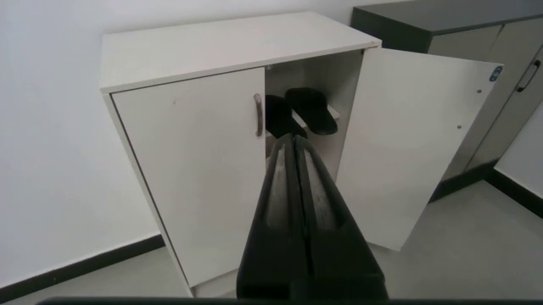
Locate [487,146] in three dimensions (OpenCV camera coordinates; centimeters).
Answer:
(106.0, -4.7, 133.6)

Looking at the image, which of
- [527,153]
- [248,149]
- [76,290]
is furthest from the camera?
[527,153]

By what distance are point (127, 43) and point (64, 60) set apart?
6.70 inches

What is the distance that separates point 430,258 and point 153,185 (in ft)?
3.900

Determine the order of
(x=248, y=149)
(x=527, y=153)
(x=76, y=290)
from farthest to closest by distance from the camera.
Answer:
(x=527, y=153), (x=76, y=290), (x=248, y=149)

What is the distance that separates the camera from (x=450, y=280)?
3.738ft

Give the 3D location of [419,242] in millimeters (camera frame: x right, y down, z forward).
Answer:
(673, 399, 1243)

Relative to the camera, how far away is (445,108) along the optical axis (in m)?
0.692

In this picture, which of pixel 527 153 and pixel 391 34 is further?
pixel 527 153

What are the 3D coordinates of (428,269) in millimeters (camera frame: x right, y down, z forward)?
(668, 491, 1163)

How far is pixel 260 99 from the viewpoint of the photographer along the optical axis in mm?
616

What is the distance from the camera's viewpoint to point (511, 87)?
1.058 meters

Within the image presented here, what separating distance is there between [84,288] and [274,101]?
987 mm

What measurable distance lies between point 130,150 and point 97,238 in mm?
696

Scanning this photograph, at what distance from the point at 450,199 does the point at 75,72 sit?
1.662 metres

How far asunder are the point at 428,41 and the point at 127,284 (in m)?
1.296

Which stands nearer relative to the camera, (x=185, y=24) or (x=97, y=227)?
(x=185, y=24)

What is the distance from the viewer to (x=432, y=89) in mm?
672

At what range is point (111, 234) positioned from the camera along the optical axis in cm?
106.8

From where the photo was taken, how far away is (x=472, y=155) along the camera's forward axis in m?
1.322

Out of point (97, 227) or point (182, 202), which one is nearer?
point (182, 202)

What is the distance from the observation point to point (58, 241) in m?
0.974

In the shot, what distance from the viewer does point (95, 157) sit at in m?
0.839
